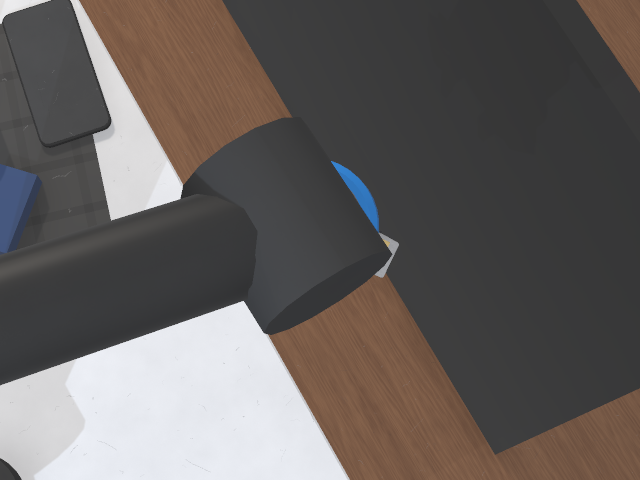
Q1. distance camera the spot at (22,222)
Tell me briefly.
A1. Looks like 107.4 cm.

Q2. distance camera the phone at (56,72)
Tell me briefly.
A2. Looks like 111.9 cm.

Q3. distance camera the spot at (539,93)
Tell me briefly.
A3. Looks like 84.6 cm.

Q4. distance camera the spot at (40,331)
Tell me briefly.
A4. Looks like 48.8 cm.

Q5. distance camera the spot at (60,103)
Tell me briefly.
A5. Looks like 111.0 cm.

